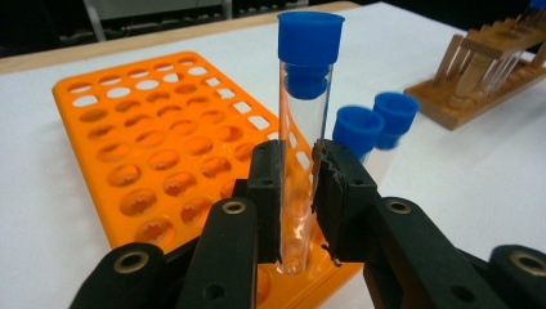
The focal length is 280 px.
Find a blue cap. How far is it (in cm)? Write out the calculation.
Location: (358, 122)
Edges: (337, 121), (375, 140)
Apparent size = √((375 − 337)² + (140 − 121)²) = 42 px
Actual size ≈ 1.4 cm
Depth = focal length × actual size / apparent size = 280 × 1.4 / 42 = 9.3 cm
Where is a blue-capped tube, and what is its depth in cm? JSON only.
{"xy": [309, 28], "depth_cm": 5.7}
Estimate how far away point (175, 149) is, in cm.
17.3
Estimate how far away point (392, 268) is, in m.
0.067
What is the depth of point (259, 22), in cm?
53.6
